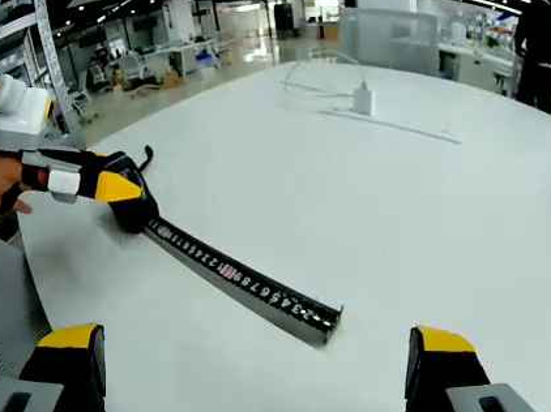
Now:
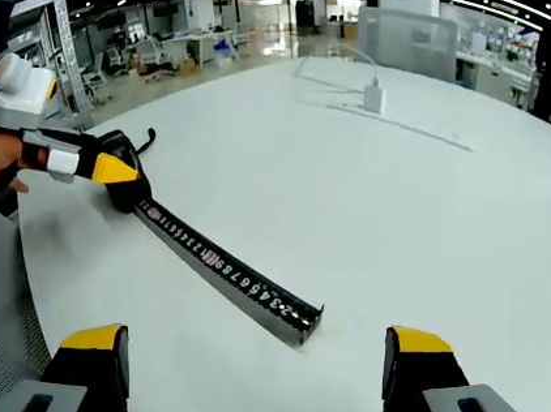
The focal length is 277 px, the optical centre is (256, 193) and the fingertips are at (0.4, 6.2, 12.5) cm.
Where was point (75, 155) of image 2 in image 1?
[76, 175]
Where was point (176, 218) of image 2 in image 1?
[189, 235]
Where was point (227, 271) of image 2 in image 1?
[246, 283]
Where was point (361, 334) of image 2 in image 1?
[379, 331]
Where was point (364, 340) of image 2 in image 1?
[381, 336]
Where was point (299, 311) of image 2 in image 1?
[320, 313]
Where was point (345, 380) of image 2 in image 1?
[368, 374]
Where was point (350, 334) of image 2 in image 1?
[368, 331]
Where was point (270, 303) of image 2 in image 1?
[292, 309]
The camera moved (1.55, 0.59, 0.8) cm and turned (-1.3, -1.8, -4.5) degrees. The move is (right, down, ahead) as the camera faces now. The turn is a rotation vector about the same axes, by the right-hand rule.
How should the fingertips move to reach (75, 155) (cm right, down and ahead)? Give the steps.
In image 1: (76, 175)
Lens distortion: too large to triangulate
Depth by eye: about 23.0 cm
Right of the camera: about -17.9 cm
Down from the camera: about -3.8 cm
Offset = (right, down, depth) - fingertips = (-17.9, -3.8, 23.0) - (0.4, 6.2, 12.5) = (-18.3, -10.0, 10.5) cm
Between the fingers? no
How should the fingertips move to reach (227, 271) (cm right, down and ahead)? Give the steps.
In image 1: (246, 283)
Lens distortion: small
Corrected for the turn = (246, 283) rotated by (1.3, 1.8, 4.5) degrees = (248, 275)
Parallax in x = 248 - 227 = 21 px
Pixels from centre = 248 - 256 = -8 px
Depth = (focal length * move right - pixels from centre * move ahead) / parallax = (277 * 1.55 - (-8) * 0.8) / 21 = (429.35 - (-6.4)) / 21 = 435.75 / 21 = 20.8 cm
Right of the camera: about -2.2 cm
Down from the camera: about 6.0 cm
Offset = (right, down, depth) - fingertips = (-2.2, 6.0, 20.8) - (0.4, 6.2, 12.5) = (-2.6, -0.2, 8.3) cm
Between the fingers? no
